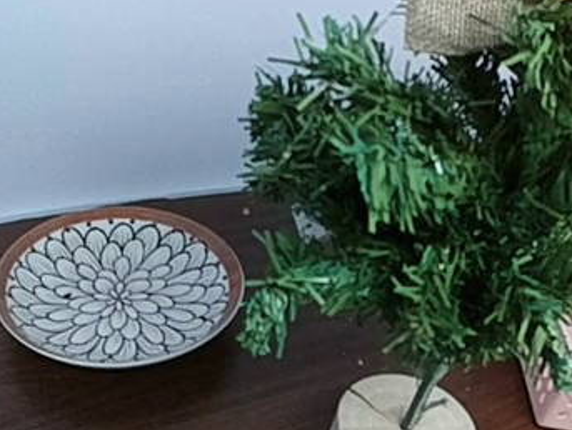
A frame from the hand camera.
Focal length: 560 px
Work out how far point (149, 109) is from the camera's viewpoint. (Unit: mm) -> Close to 596 mm.
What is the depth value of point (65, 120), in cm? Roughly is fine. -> Maybe 56 cm.
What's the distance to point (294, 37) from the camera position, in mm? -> Somewhere near 631 mm.
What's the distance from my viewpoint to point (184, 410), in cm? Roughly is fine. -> The camera is 37 cm from point (184, 410).
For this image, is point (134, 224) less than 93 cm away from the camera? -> Yes
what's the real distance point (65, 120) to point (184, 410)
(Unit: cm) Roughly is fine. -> Just about 34 cm.
